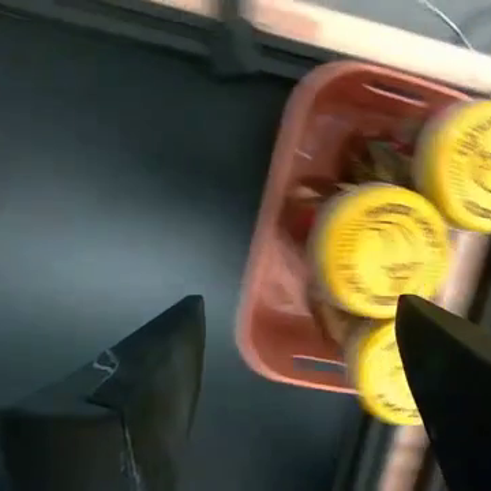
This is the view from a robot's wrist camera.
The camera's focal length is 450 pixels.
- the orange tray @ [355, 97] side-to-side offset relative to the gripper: 33 mm to the right
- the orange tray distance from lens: 224 mm
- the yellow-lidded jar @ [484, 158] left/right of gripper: right
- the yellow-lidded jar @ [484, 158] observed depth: 163 mm
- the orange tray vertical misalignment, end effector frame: 45 mm up
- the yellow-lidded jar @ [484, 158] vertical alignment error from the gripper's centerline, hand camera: 27 mm up
